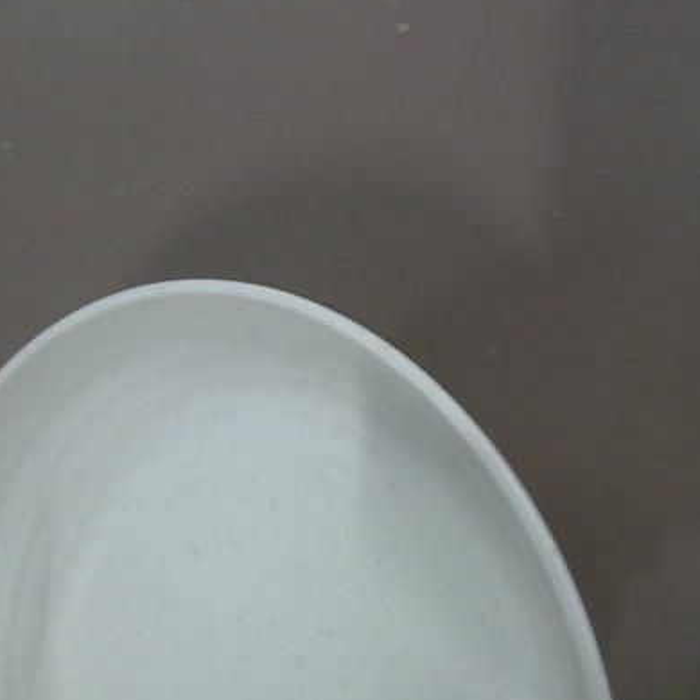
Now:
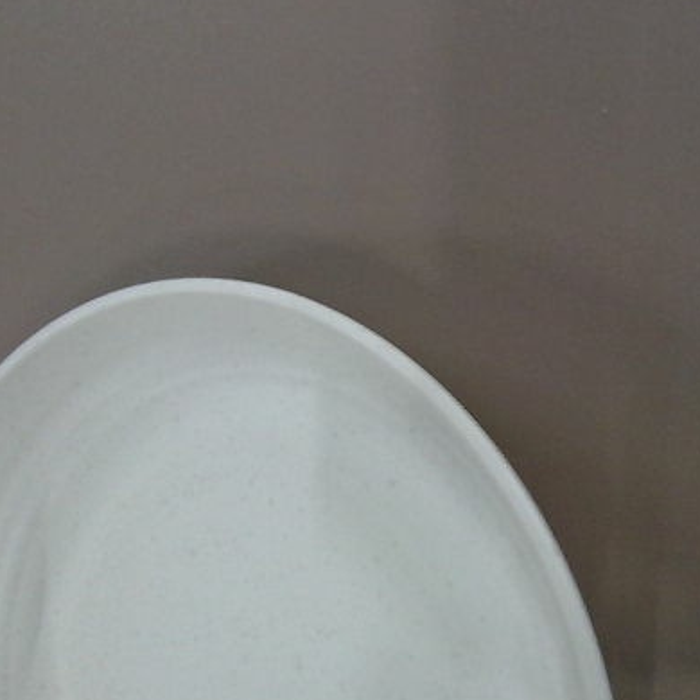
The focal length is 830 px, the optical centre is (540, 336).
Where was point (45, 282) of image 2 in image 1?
out of view
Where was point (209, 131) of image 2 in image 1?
out of view
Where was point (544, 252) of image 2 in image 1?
out of view
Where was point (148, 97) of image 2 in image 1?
out of view
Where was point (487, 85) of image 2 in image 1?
out of view
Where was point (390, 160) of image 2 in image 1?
out of view
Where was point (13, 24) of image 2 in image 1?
out of view
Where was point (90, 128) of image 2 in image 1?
out of view
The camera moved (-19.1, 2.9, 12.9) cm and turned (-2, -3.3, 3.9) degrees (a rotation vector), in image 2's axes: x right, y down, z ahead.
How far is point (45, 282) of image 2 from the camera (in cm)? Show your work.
In image 1: out of view, so can't triangulate
Depth by eye ≈ 22.8 cm
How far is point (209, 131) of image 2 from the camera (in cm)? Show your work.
In image 1: out of view, so can't triangulate
Depth by eye ≈ 20.6 cm
